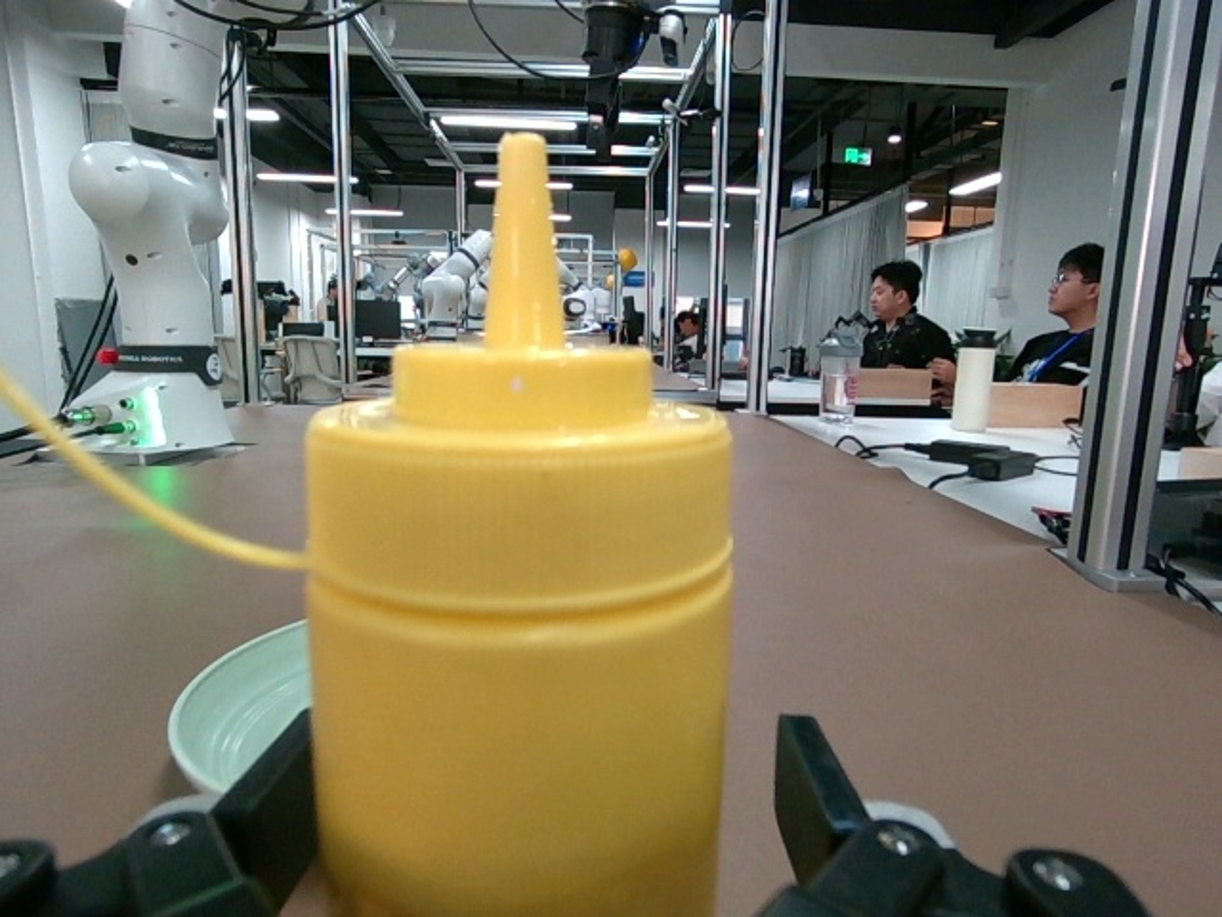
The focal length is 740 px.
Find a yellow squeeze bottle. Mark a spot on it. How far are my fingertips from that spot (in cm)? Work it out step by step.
Where the fingertips would meet: pixel (566, 730), depth ≈ 16.4 cm
Yellow squeeze bottle: pixel (520, 520), depth ≈ 8.5 cm
Ahead = object depth - fingertip depth = 8.5 - 16.4 = -7.9 cm
Right of the fingertips ≈ 0.0 cm
Down from the fingertips ≈ -5.3 cm
Distance = √(ahead² + right² + down²) = √((-7.9)² + 0.0² + (-5.3)²) = 9.5 cm
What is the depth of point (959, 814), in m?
0.280
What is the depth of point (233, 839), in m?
0.111
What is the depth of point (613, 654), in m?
0.090
